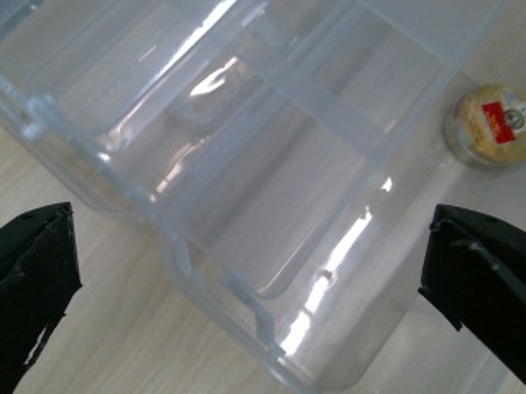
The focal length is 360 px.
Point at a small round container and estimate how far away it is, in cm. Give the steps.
Position in the image: (493, 125)
Opposite edges: (480, 87), (505, 164)
Size in pixels = sqrt((505 - 480)^2 + (164 - 87)^2) = 81 px
Actual size: about 7.0 cm
Distance = focal length * actual size / size in pixels = 360 * 7.0 / 81 = 31.1 cm
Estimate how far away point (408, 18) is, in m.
0.353
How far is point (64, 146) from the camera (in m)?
0.307
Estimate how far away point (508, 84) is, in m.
0.341
